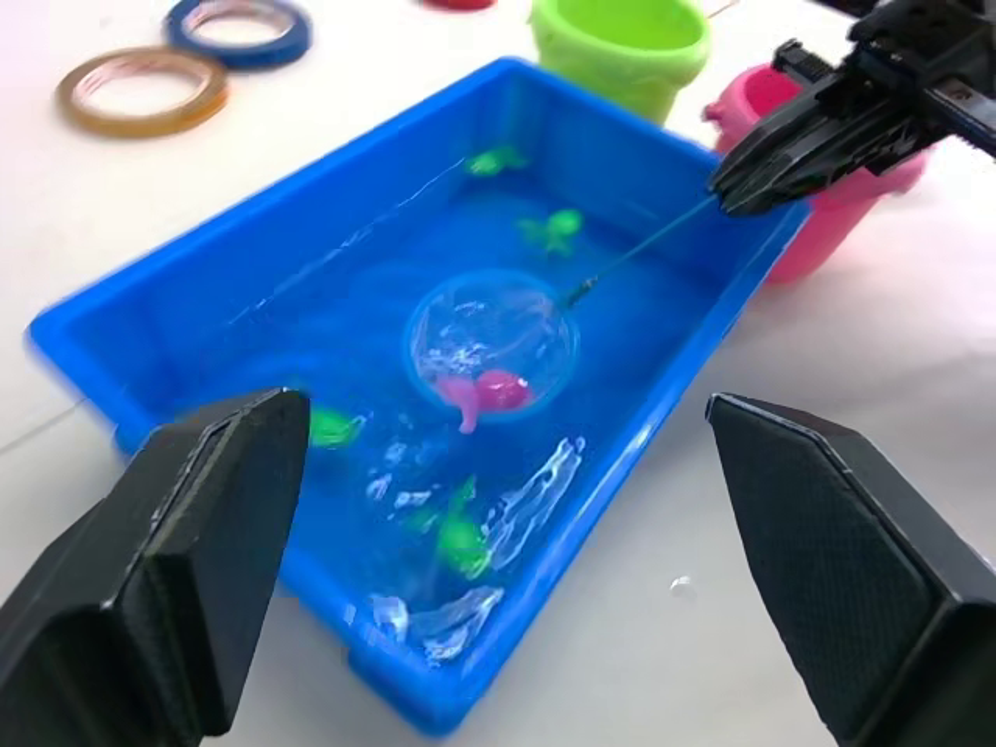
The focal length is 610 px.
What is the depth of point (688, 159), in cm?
32.1
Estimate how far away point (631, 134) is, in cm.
33.4
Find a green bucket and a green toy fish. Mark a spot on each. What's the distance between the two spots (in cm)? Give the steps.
Green bucket: at (634, 53), depth: about 35.8 cm
Green toy fish: at (554, 234), depth: about 36.2 cm
Gap across the image: about 11.6 cm
Depth gap = 36.2 - 35.8 = 0.4 cm
Total distance = sqrt(gap across the image^2 + depth gap^2) = sqrt(11.6^2 + 0.4^2) = 11.6 cm
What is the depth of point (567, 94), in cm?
34.5
